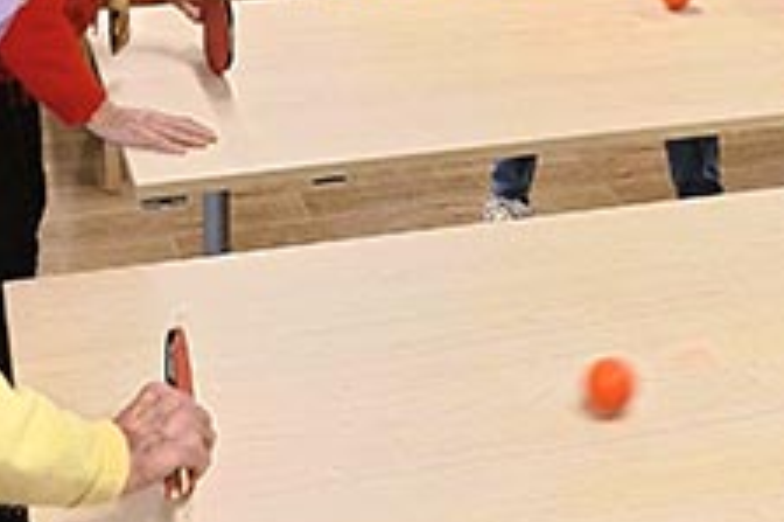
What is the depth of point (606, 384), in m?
2.053
